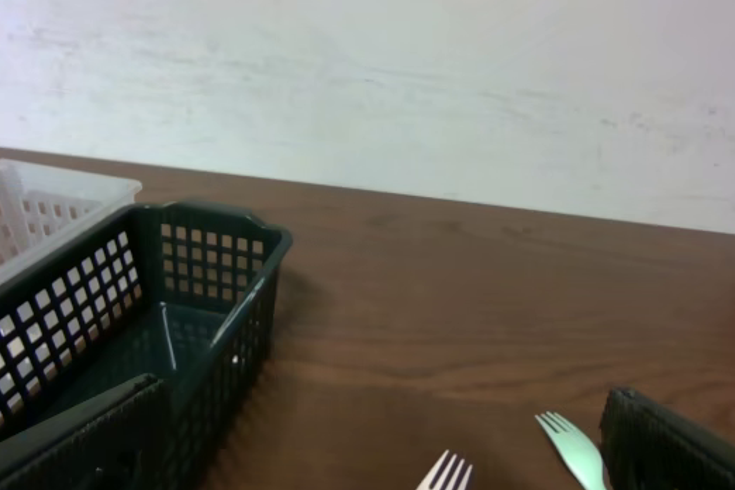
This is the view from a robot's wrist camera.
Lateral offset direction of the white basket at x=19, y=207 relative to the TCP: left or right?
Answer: To grasp the white basket at x=19, y=207, the jaws have to slide left.
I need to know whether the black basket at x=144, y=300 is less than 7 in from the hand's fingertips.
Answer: no
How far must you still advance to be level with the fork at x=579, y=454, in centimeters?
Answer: The fingertips would draw even with the fork at x=579, y=454 after a forward move of 13.7 cm.
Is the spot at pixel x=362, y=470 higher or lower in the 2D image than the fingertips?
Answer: The spot at pixel x=362, y=470 is lower in the 2D image.
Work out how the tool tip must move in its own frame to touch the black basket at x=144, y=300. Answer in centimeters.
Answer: Measured from the fingertips in the tool frame, the black basket at x=144, y=300 lies 18.8 cm to the left, 11.2 cm down and 23.3 cm forward.
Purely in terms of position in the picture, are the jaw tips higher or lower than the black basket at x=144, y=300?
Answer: In the picture, the jaw tips appear lower than the black basket at x=144, y=300.
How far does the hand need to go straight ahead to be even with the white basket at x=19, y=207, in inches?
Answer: Looking down the gripper's axis, the fingertips are behind the white basket at x=19, y=207 by 10.3 in.
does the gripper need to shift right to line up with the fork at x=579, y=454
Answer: yes
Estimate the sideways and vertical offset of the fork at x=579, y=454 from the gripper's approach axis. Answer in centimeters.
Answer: To line the gripper up with the fork at x=579, y=454 in its own frame, it should move 12.3 cm to the right and 16.5 cm down.
